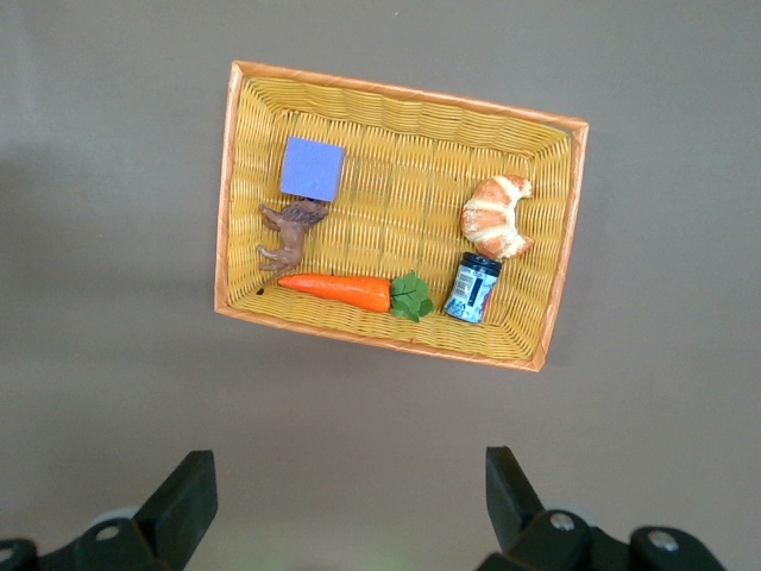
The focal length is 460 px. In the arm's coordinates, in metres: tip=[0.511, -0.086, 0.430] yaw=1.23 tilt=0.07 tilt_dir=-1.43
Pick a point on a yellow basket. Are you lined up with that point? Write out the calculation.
Yellow basket: pixel (404, 92)
Spot straight below the gripper: (391, 287)
Offset right in the picture ~ 0.017 m
Offset up in the picture ~ 0.215 m
Picture right, in the arm's axes = (cos(yaw), sin(yaw)) = (cos(1.23), sin(1.23)) = (0.334, 0.942)
Picture up, in the arm's axes = (-sin(yaw), cos(yaw)) = (-0.942, 0.334)
Move = offset right * picture right + offset up * picture up = 0.017 * (0.334, 0.942) + 0.215 * (-0.942, 0.334) = (-0.197, 0.088) m
Goal = tip + move = (0.511, -0.086) + (-0.197, 0.088) = (0.314, 0.002) m
Length of the move = sqrt((-0.197)**2 + 0.088**2) = 0.216 m
Lined up (within 0.02 m)? 0.216 >= 0.02, so no
